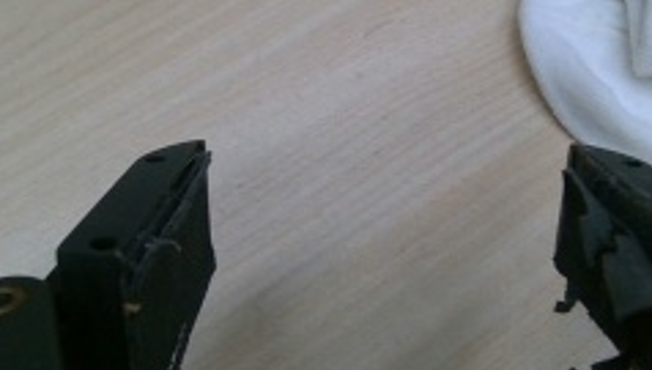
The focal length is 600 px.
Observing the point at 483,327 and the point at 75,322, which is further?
the point at 483,327

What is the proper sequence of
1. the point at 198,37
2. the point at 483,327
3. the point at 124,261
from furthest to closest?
1. the point at 198,37
2. the point at 483,327
3. the point at 124,261

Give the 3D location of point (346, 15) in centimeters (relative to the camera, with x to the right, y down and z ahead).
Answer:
(0.5, -4.4, 15.2)

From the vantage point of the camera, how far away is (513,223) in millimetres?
130

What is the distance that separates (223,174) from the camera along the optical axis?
0.435 ft

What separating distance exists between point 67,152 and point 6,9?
1.83 inches

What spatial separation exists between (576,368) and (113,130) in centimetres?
11.1

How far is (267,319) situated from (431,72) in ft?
0.233

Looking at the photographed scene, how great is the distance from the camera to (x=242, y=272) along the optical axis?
0.406 ft

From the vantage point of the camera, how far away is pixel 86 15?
0.491 ft

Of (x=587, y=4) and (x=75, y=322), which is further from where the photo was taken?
(x=587, y=4)

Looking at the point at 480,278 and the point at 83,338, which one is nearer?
the point at 83,338

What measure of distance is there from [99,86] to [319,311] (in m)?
0.074

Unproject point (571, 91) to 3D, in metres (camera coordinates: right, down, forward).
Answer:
(0.060, -0.023, 0.143)

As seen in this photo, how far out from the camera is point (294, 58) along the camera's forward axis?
0.479 ft

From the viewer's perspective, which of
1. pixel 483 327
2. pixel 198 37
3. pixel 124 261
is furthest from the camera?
pixel 198 37

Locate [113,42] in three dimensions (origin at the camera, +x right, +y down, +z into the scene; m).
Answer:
(-0.052, -0.035, 0.146)

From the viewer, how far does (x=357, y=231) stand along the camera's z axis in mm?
128

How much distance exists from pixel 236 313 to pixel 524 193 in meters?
0.068

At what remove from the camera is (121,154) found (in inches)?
5.26

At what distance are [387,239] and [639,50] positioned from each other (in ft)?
0.259

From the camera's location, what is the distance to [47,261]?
0.123m

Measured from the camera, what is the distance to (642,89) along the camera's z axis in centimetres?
14.2
